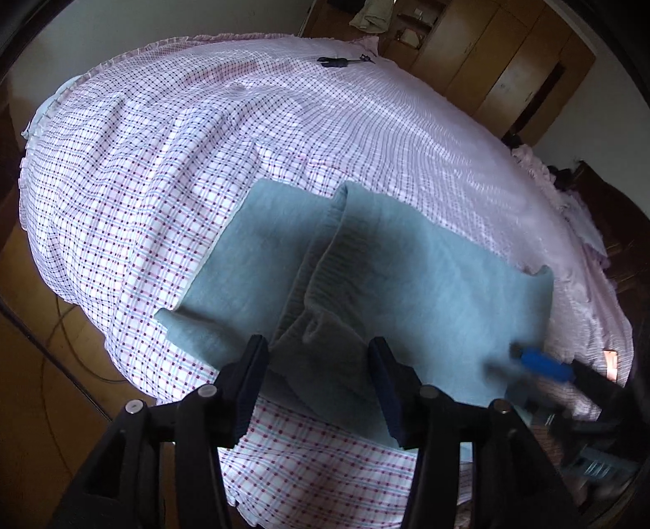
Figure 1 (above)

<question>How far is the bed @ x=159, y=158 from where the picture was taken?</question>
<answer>About 16.3 centimeters</answer>
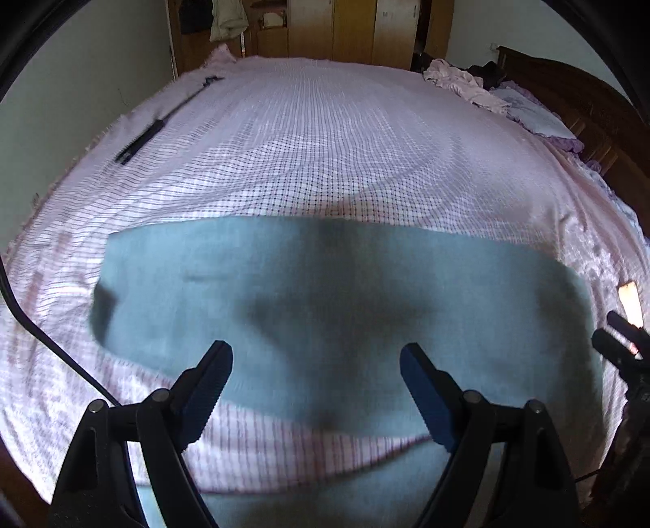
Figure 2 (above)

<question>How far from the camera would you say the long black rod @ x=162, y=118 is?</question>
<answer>About 41.7 centimeters</answer>
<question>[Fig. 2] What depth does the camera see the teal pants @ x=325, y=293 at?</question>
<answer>About 19.9 centimeters</answer>
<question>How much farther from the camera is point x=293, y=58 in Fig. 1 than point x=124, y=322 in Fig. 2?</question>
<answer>23.1 centimeters</answer>
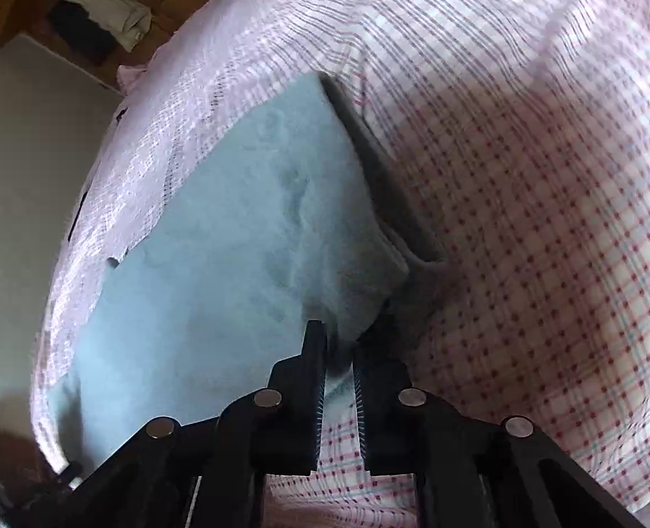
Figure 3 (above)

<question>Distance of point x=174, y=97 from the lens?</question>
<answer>About 43.0 centimeters</answer>
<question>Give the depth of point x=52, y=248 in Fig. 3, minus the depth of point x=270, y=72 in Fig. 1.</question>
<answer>140.0 centimeters</answer>
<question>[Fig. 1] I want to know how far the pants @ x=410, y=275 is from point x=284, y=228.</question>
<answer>About 9.3 centimeters</answer>
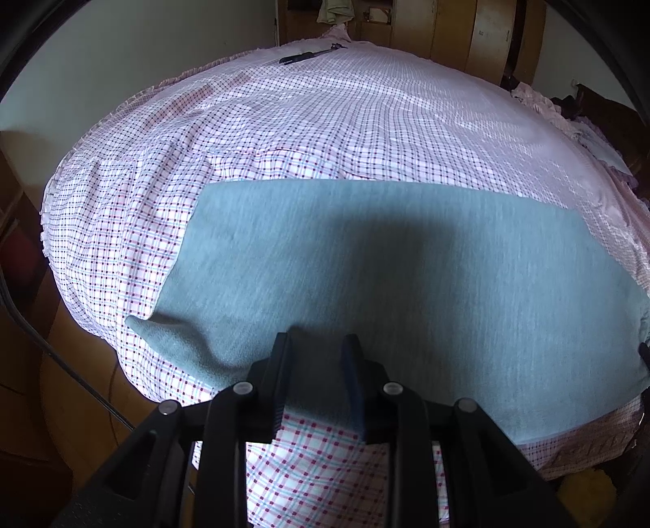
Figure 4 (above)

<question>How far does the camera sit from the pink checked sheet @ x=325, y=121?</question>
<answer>About 21.9 centimeters</answer>
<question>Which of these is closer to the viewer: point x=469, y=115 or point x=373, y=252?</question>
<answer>Point x=373, y=252</answer>
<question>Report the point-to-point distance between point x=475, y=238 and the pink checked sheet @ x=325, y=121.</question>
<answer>About 18.2 centimeters</answer>
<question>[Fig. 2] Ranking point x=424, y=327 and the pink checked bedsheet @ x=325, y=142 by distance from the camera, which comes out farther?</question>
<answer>The pink checked bedsheet @ x=325, y=142</answer>
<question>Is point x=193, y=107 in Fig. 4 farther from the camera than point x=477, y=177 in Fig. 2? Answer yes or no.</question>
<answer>No</answer>
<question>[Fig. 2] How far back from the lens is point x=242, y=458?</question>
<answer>About 12.8 centimeters</answer>
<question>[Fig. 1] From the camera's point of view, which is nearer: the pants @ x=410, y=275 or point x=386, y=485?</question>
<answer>Point x=386, y=485</answer>
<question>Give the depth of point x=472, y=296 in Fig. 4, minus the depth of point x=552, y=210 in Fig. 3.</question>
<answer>3.8 centimeters</answer>
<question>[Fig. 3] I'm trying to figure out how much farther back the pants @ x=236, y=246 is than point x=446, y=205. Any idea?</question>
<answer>About 5.1 centimeters</answer>
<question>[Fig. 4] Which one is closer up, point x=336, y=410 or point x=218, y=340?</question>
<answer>Point x=336, y=410</answer>
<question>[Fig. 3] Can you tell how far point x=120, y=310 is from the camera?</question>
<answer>About 25.0 centimeters</answer>
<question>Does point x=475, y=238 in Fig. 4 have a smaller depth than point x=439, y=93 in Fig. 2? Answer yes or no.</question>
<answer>Yes</answer>
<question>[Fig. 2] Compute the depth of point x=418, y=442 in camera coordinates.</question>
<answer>About 13.6 centimeters</answer>
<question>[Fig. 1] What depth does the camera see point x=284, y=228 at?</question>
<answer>About 17.5 centimeters</answer>
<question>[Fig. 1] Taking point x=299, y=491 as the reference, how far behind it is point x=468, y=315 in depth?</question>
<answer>About 7.5 centimeters</answer>
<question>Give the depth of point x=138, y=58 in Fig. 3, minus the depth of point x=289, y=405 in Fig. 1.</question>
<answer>242.0 centimeters</answer>
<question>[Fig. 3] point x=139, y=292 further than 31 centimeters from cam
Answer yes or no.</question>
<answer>No</answer>
